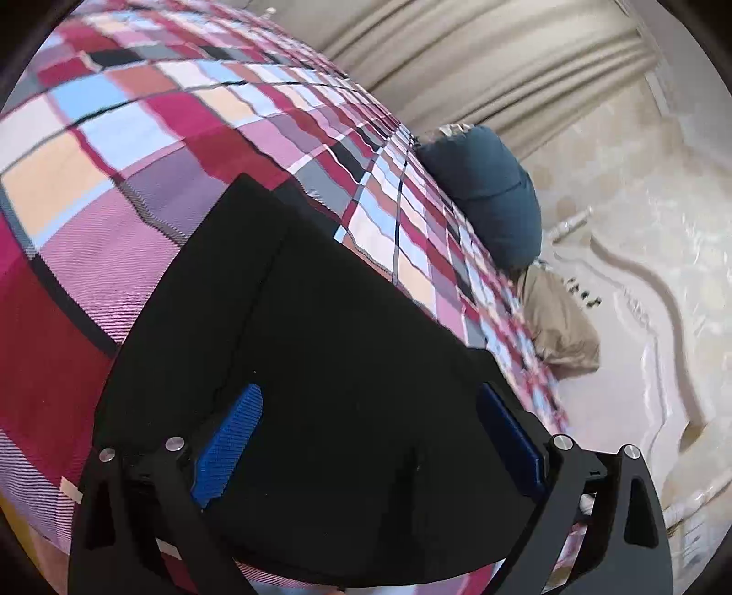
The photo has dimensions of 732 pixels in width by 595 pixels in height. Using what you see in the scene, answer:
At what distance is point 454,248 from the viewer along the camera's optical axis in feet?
1.729

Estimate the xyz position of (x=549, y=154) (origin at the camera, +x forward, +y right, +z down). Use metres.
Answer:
(1.222, 1.078, -0.899)

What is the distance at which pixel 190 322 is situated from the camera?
0.315 ft

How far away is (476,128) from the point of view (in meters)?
0.671

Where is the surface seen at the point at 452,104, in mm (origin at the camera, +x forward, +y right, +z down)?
(1165, 454, -1080)

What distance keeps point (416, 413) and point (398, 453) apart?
31 millimetres

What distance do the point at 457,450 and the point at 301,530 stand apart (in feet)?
0.445

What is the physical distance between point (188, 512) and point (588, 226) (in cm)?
175.3

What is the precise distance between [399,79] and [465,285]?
4.409 ft

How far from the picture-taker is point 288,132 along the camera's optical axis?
0.800ft

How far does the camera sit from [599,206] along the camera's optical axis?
114.0cm

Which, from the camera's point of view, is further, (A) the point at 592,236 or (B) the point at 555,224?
(B) the point at 555,224

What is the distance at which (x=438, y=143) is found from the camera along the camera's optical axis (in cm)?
70.8

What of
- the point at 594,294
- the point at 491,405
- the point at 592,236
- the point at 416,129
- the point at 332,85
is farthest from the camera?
the point at 416,129

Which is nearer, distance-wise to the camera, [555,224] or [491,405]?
[491,405]

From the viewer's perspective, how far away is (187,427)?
79mm

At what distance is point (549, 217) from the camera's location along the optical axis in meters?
1.353

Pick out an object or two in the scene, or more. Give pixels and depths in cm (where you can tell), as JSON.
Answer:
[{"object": "dark teal pillow", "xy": [485, 192], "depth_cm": 74.1}, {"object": "plaid bedspread", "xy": [137, 137]}, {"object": "black pants", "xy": [320, 343], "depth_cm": 13.8}]
